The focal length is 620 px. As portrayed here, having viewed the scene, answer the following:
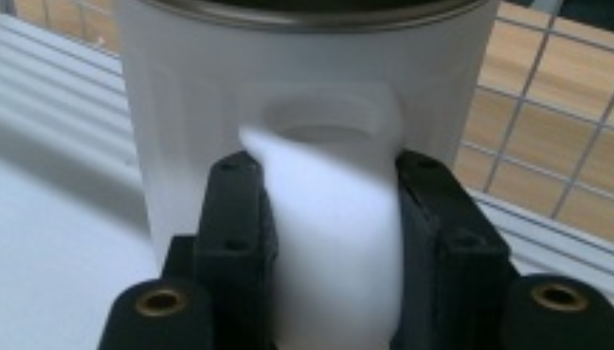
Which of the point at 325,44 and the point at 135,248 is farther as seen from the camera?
the point at 135,248

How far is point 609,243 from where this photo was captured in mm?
227

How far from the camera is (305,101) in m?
0.093

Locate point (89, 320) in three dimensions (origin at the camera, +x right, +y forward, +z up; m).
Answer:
(-0.066, 0.185, -0.044)

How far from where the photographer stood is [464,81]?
0.113m

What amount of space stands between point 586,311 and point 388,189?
2.9cm

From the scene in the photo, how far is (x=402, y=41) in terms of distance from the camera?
0.090 metres

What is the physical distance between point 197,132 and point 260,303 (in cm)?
4.7

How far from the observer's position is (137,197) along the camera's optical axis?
0.729 ft

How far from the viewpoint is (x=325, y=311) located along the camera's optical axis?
0.266 feet

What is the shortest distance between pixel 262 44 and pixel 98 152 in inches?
6.63

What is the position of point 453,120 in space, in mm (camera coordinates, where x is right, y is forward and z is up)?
(29, 124, 11)

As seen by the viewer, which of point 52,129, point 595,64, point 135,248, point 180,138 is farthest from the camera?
point 595,64

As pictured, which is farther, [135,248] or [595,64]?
[595,64]

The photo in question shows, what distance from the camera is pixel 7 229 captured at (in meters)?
0.207

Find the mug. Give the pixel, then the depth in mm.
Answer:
(297, 81), 92 mm

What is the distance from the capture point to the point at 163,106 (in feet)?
0.367
